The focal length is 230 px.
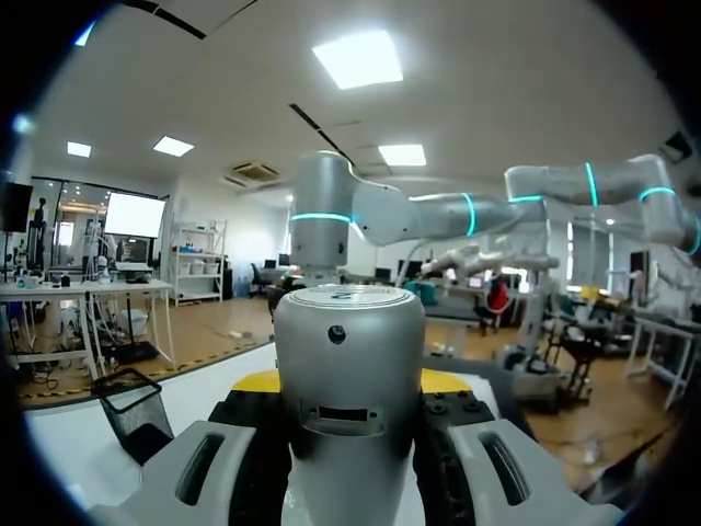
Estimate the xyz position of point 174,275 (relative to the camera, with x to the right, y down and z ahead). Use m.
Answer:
(-3.435, 0.086, 3.427)

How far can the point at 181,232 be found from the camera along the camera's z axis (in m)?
3.422

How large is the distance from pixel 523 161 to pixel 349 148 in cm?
248.9

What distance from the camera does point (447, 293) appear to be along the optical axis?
442.8 centimetres

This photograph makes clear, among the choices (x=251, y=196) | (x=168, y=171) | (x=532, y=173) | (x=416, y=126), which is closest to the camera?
(x=532, y=173)

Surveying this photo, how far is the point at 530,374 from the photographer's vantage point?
1320 millimetres

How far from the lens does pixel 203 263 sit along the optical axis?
3.955 meters

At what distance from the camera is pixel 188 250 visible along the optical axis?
3.547m

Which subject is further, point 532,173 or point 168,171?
point 168,171

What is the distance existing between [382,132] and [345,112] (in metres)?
0.567

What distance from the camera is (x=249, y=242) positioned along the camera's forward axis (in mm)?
5230

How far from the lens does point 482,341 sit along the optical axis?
9.955ft

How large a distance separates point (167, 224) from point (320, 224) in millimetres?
4969

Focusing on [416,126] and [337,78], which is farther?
[416,126]

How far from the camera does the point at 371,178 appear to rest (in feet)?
12.690

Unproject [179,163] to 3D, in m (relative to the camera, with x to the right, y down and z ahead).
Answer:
(-3.198, -1.943, 2.958)

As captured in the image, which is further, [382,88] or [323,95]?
[323,95]

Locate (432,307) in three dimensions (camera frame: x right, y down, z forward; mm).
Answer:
(572, 273, 1665)

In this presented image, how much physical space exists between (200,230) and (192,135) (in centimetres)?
219.7

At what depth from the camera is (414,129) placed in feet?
7.538

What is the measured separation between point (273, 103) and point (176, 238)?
10.934 ft

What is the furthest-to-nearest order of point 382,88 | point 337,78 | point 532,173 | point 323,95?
point 323,95
point 382,88
point 337,78
point 532,173

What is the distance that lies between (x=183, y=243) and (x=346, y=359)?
507.7 cm
